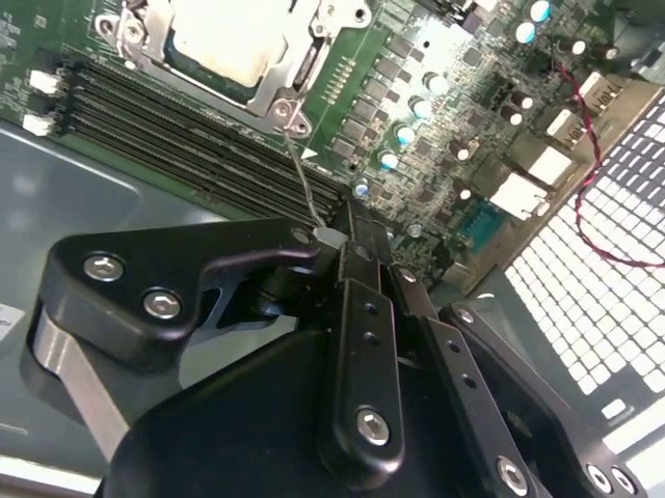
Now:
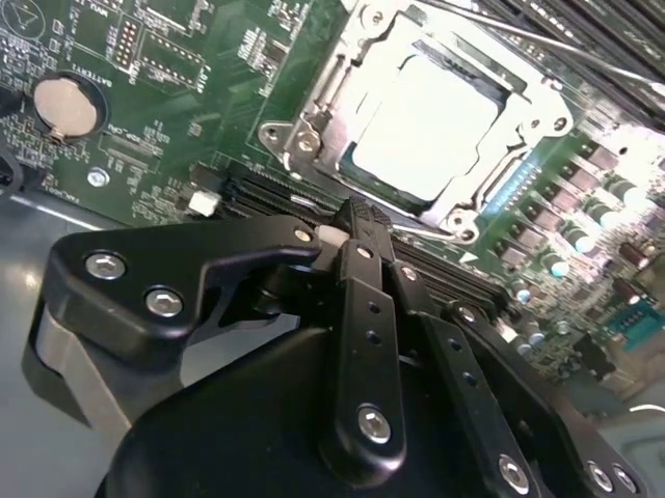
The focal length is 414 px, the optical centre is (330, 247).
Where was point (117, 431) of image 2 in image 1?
on the gripper
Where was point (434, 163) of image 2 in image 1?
[247, 50]
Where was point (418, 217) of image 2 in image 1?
[245, 106]
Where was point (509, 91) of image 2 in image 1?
out of view
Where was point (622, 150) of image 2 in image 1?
[425, 44]
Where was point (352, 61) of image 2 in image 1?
out of view
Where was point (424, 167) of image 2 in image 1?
[239, 54]
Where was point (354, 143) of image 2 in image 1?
[173, 30]
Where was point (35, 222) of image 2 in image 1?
out of view
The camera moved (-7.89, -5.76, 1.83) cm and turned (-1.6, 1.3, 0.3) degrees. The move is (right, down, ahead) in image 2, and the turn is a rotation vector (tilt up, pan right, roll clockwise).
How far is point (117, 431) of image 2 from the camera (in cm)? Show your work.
Same point in image 1: it moves with the camera, so can't triangulate
Depth by eye ≈ 6.2 cm
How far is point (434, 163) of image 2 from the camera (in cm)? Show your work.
Same point in image 1: (247, 50)
Lens distortion: small
Corrected for the turn = (247, 50) rotated by (1.6, -1.3, -0.3) degrees = (235, 35)
Shift in x = 235 − 434 = -199 px
Pixels from centre = 235 − 330 = -95 px
Depth = (focal length × move right − pixels from centre × move ahead) ÷ shift = (414 × (-7.89) − (-95) × 1.83) ÷ (-199) = (-3266.46 − (-173.85)) ÷ (-199) = -3092.61 ÷ (-199) = 15.5 cm
